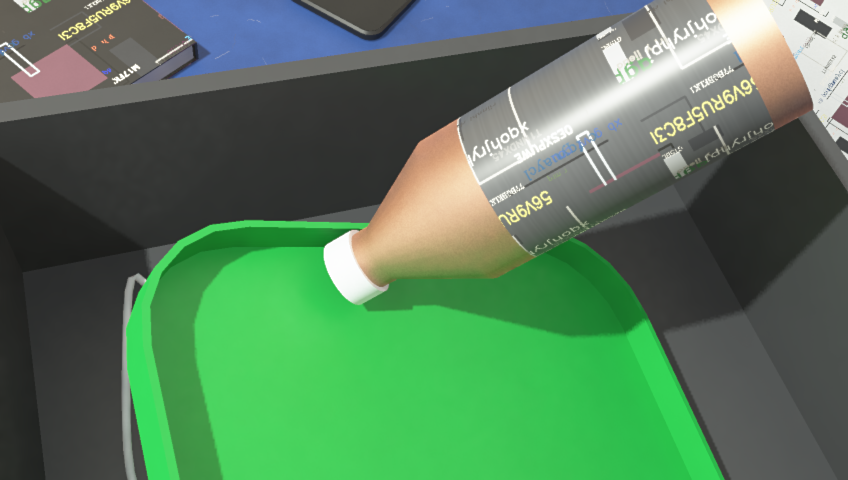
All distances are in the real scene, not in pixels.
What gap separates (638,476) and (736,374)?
3.99 inches

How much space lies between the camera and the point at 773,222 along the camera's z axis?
1.595ft

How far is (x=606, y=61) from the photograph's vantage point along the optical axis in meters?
0.335

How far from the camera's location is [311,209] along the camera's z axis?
519mm

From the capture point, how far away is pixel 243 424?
34.5cm

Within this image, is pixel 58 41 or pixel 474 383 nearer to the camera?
pixel 474 383

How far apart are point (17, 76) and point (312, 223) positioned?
9.95 inches

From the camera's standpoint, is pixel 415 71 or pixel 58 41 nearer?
pixel 415 71

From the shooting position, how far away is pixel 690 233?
0.553 m

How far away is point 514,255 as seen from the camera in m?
0.362

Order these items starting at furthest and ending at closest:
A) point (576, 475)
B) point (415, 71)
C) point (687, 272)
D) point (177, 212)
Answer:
1. point (687, 272)
2. point (177, 212)
3. point (415, 71)
4. point (576, 475)

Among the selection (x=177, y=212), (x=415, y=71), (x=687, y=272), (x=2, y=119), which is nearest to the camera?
(x=2, y=119)

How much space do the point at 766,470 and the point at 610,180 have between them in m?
0.223

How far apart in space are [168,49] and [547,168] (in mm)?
315

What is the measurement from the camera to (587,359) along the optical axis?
466 millimetres

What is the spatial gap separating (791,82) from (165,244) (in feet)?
1.083

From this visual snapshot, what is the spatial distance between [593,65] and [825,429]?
26.0 centimetres

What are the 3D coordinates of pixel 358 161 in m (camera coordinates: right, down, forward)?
(-0.035, -0.042, 0.495)

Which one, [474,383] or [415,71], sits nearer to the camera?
[474,383]

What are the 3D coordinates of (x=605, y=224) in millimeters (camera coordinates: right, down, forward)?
(108, -9, 549)

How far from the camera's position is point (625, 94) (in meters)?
0.329

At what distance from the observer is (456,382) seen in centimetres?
41.2

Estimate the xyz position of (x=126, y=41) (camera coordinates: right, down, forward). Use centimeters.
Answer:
(-18.2, -12.1, 56.3)
